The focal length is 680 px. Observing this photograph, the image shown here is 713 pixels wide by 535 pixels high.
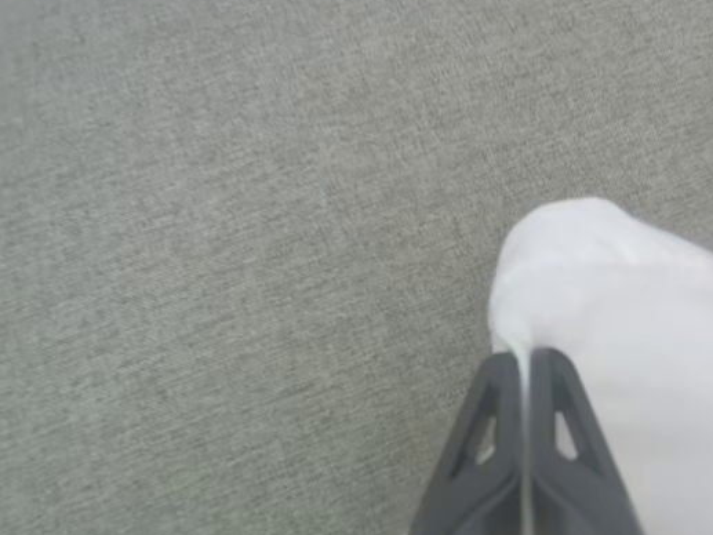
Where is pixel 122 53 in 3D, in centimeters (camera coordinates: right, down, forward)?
(-6.2, -5.9, 21.6)

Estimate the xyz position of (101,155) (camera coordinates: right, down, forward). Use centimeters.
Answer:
(-6.3, -2.9, 20.2)

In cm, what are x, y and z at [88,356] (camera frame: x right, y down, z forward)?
(-6.1, 2.2, 18.1)

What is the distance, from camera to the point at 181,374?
6.87 inches

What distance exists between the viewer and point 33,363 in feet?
0.601

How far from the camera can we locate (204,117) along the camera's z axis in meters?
0.201

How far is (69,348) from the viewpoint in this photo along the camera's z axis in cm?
18.3

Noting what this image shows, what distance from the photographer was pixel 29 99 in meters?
0.214

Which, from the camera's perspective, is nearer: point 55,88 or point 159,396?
point 159,396

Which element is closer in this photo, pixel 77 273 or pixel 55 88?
pixel 77 273

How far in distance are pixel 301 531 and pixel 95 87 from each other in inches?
5.22

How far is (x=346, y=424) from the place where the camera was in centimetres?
16.3

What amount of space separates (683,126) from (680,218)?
29 mm

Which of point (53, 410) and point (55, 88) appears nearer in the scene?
point (53, 410)

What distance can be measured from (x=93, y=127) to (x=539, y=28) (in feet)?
0.406

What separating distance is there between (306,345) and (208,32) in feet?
0.322

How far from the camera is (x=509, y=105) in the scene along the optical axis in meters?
0.186

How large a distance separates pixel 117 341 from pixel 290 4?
105 mm

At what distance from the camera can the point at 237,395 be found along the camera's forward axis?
170 millimetres

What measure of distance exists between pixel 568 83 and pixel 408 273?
0.234 ft

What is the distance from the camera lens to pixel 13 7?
9.03 inches
